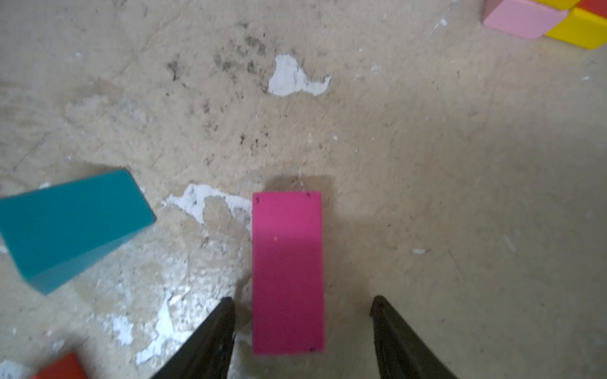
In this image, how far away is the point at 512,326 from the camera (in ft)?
0.33

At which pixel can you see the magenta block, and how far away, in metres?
(287, 262), 0.088 metres

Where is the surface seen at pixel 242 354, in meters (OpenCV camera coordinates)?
(-0.028, 0.072, 0.098)

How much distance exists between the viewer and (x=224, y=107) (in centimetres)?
10.7

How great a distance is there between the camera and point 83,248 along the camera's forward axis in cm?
8.2

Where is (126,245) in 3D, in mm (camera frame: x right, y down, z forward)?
(-83, 25, 100)

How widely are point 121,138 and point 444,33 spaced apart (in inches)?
6.75

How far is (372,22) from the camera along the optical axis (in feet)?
0.37

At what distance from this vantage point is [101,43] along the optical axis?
109 millimetres

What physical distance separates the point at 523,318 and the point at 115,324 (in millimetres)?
189

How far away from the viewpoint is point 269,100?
0.11 meters

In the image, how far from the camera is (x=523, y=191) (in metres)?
0.11

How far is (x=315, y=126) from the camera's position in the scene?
0.350 feet

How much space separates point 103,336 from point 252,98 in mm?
125

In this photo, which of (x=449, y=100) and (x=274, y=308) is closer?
(x=274, y=308)

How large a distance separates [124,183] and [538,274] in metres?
0.20
